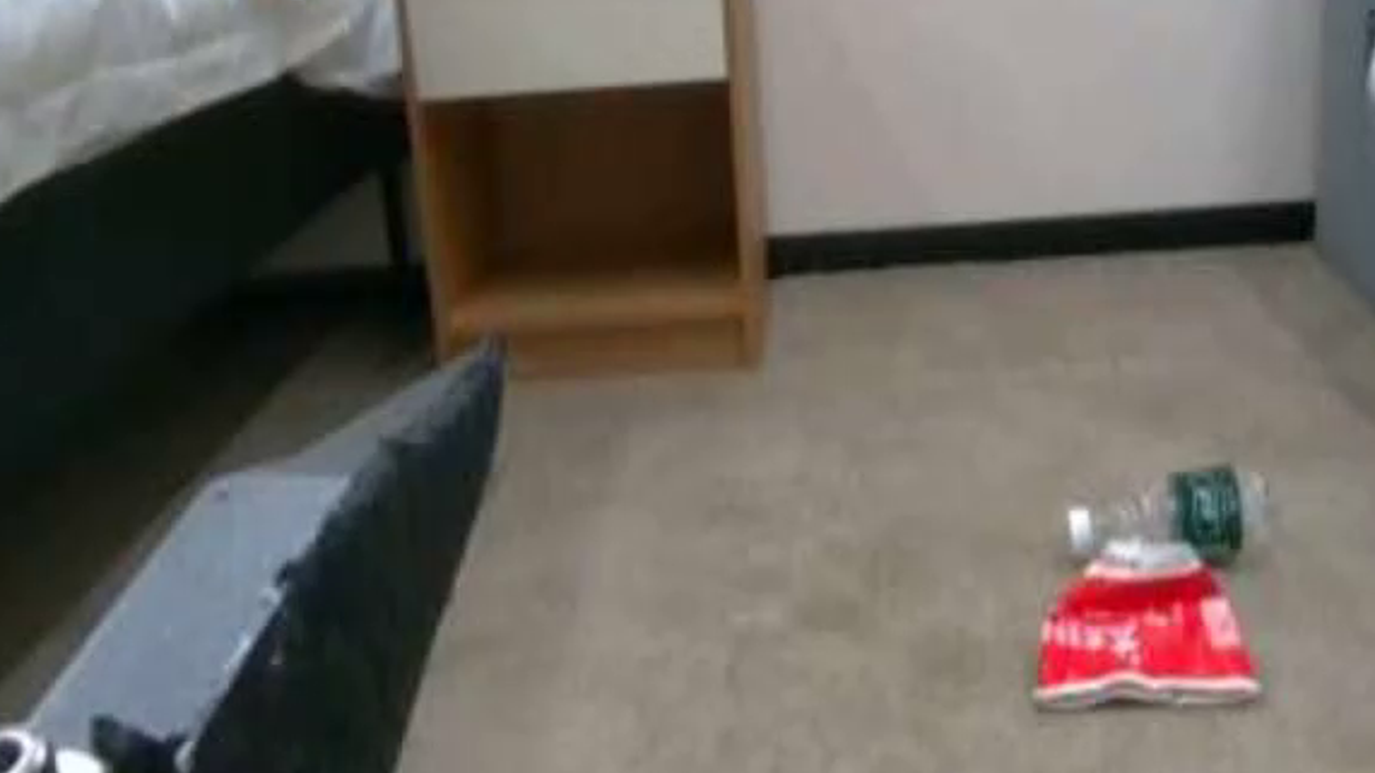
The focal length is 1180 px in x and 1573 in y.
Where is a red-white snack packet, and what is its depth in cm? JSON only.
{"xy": [1142, 634], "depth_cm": 92.5}
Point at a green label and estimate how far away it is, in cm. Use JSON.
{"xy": [1205, 494], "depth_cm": 103.9}
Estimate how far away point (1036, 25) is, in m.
1.729
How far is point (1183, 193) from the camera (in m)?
1.792
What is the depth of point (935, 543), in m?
1.125
